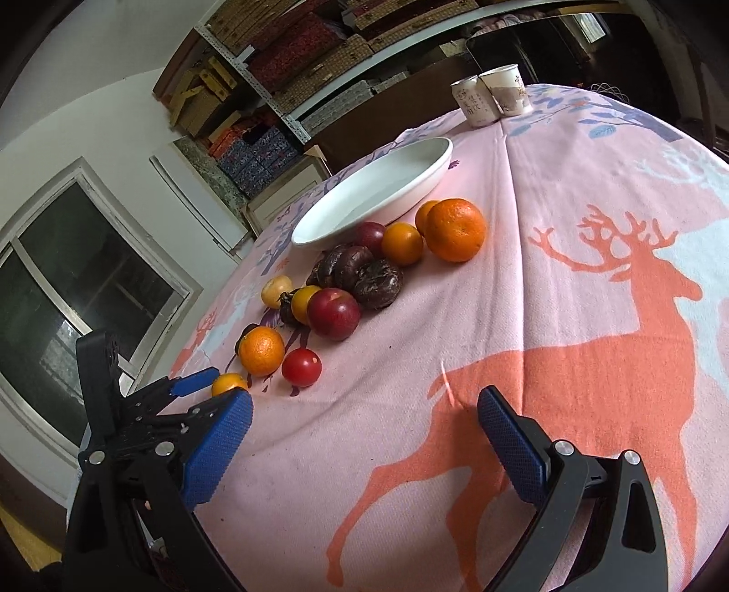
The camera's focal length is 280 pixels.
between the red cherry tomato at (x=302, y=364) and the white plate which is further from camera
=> the white plate
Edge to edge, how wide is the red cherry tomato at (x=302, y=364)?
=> 0.028 m
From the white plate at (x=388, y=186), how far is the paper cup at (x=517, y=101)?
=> 0.269 m
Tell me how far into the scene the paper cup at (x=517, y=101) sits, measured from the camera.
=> 0.305 m
